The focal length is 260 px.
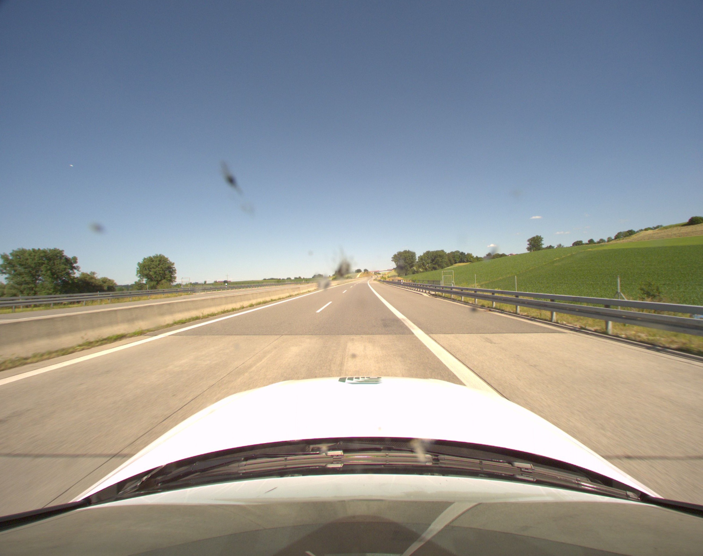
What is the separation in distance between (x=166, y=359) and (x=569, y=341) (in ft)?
29.1

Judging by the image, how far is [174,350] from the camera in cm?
575

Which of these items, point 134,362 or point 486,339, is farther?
point 486,339

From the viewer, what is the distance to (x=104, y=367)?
4.71 m

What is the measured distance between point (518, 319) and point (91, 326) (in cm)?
1271

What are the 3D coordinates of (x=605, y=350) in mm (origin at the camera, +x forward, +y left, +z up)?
(5399, -5118, -1505)

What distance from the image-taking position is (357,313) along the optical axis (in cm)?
1158

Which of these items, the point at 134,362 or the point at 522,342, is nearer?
the point at 134,362

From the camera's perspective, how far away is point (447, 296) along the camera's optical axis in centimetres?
1983

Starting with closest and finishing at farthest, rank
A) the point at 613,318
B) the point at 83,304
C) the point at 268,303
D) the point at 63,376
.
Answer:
1. the point at 63,376
2. the point at 613,318
3. the point at 268,303
4. the point at 83,304

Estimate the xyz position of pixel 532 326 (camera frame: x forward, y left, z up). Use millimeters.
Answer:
(8031, -5386, -1511)

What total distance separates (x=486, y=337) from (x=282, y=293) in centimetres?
1881

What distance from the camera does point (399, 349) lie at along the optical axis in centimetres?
567

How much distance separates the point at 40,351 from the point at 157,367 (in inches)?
122

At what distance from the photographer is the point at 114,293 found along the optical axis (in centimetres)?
2251

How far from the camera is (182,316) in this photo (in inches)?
389

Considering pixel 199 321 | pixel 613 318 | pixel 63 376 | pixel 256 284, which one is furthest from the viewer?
pixel 256 284

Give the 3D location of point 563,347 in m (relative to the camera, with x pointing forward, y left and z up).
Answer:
(5.67, -4.46, -1.51)

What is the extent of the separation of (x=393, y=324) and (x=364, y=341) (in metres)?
2.49

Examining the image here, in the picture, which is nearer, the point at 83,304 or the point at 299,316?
the point at 299,316

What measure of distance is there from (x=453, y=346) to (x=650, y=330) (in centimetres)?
575

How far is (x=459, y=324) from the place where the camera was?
8.69 m

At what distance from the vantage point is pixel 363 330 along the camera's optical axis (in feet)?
25.8
